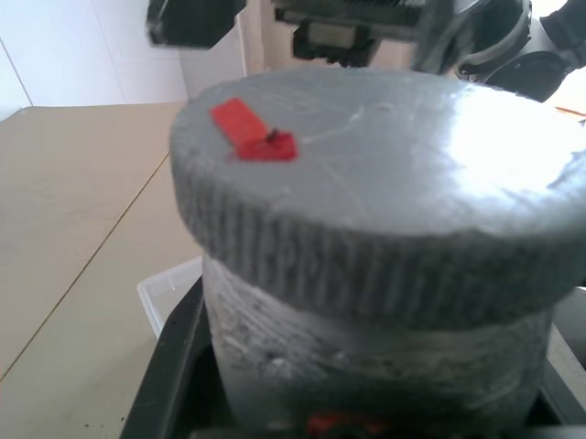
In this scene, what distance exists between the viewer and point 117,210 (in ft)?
1.37

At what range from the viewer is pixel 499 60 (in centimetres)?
27.6

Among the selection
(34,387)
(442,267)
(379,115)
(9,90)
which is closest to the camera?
(442,267)

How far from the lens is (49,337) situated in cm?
27.8

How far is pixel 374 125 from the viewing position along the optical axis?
0.06 m

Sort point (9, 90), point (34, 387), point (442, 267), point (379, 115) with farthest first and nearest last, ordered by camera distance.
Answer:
point (9, 90), point (34, 387), point (379, 115), point (442, 267)

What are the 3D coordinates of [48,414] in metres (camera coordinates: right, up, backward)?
(-0.160, -0.127, -0.229)

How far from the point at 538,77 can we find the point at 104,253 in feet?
1.37

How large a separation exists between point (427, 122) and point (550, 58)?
0.954 ft

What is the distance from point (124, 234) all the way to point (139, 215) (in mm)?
35

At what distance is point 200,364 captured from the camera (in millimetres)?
66

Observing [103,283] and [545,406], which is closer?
[545,406]

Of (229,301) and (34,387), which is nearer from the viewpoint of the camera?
(229,301)

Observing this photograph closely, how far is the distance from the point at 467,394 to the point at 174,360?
1.96 inches

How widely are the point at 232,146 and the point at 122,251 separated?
34.8 cm

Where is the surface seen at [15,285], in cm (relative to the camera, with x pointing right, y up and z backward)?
(-25.9, -6.1, -32.8)

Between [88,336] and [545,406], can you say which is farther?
[88,336]

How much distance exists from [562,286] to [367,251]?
0.03 m

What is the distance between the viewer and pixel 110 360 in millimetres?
258

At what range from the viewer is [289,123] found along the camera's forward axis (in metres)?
0.06

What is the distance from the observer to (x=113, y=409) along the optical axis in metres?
0.23

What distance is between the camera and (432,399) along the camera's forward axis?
56 millimetres

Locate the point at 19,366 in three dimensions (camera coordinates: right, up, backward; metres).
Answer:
(-0.202, -0.108, -0.259)
